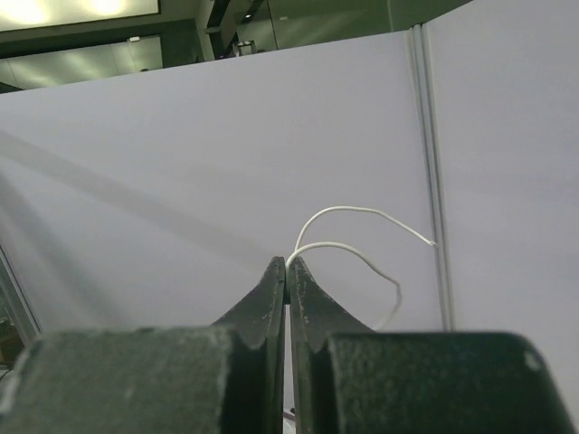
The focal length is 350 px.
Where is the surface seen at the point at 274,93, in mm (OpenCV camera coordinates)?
(-36, -291, 798)

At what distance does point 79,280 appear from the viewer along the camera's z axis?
74.5 cm

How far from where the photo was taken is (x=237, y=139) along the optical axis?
793 mm

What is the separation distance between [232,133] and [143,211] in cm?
25.7

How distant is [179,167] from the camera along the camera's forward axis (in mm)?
765

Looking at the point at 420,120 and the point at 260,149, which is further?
the point at 420,120

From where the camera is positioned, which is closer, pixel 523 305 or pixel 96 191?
pixel 96 191

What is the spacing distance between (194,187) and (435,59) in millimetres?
657

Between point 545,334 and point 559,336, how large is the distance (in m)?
0.033

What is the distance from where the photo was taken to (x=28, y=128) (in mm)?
665

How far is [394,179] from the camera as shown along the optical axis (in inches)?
37.27

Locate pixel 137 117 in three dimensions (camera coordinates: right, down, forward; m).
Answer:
(-0.313, -0.215, 0.720)

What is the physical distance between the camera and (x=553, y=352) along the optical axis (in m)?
0.791

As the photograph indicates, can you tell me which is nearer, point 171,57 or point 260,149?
point 260,149

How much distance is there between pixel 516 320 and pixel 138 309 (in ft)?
2.972

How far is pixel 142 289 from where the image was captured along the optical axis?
791 millimetres

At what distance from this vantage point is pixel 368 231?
952mm
